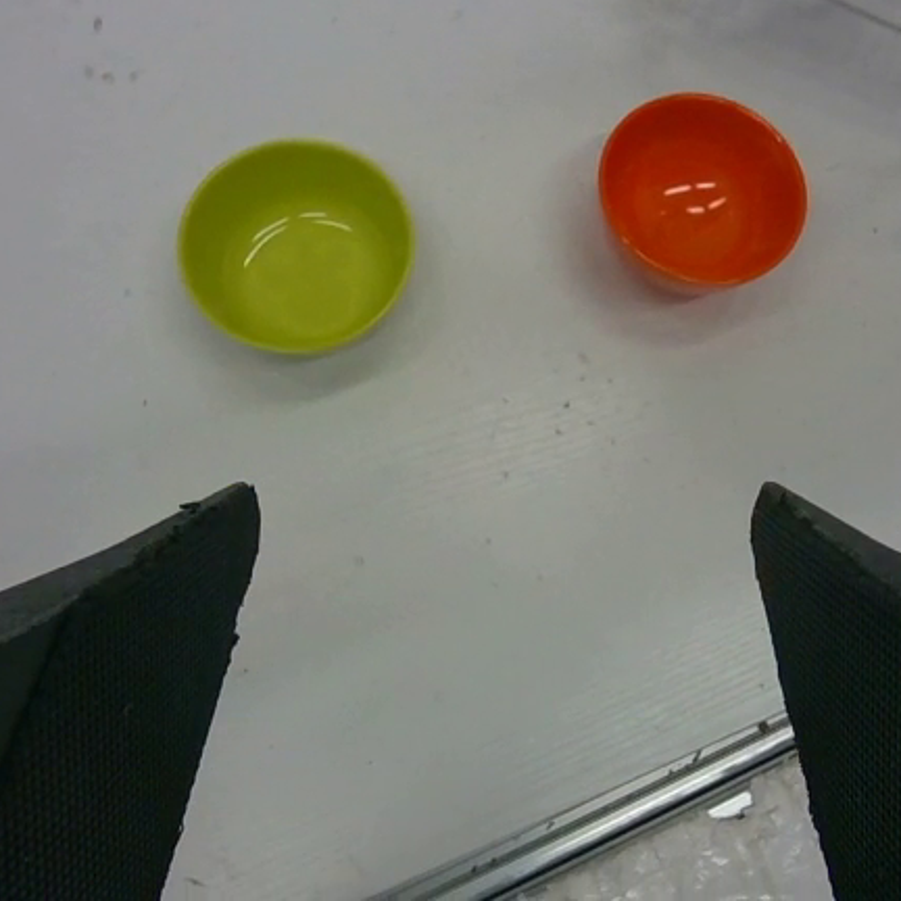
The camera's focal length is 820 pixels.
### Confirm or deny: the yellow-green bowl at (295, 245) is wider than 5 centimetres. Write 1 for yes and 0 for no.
1

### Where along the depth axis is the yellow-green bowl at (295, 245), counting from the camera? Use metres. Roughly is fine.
The depth is 0.43 metres.

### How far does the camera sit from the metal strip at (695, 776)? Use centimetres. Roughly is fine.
40 centimetres from the camera.

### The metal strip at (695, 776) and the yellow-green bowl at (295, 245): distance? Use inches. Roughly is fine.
roughly 13 inches

